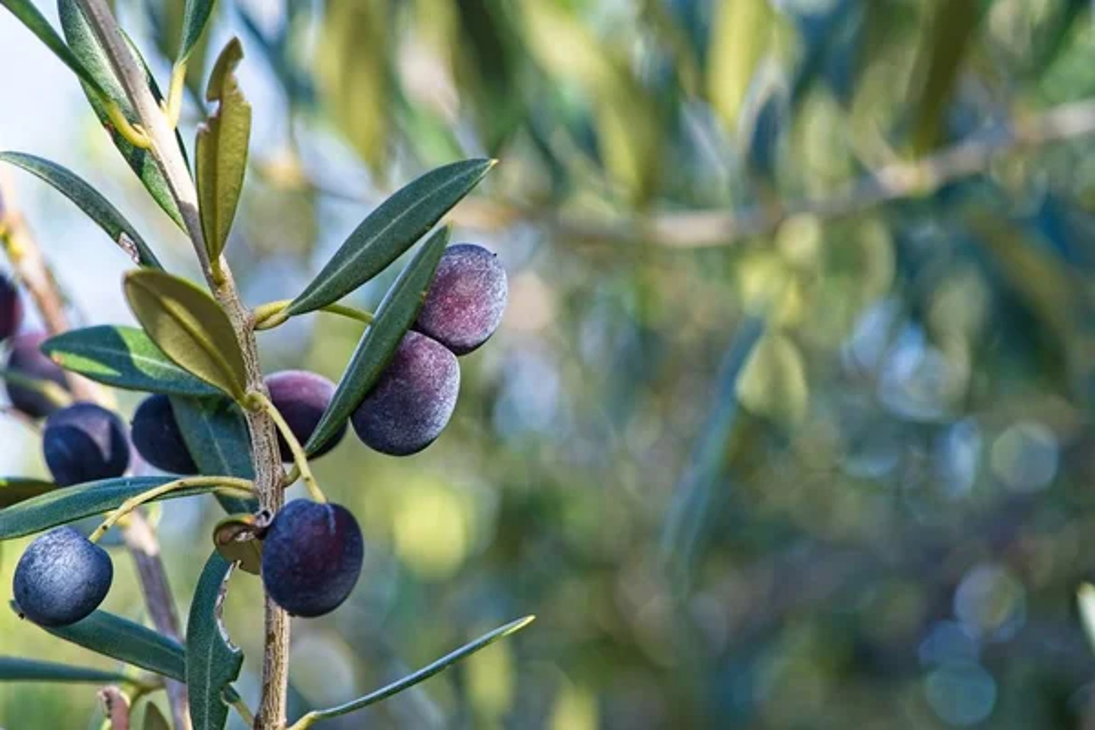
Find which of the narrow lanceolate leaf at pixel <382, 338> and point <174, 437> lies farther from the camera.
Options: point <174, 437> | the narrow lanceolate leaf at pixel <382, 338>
point <174, 437>
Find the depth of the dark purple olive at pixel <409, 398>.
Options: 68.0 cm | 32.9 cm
32.9 cm
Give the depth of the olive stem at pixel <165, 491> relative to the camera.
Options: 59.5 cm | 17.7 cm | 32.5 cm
32.5 cm
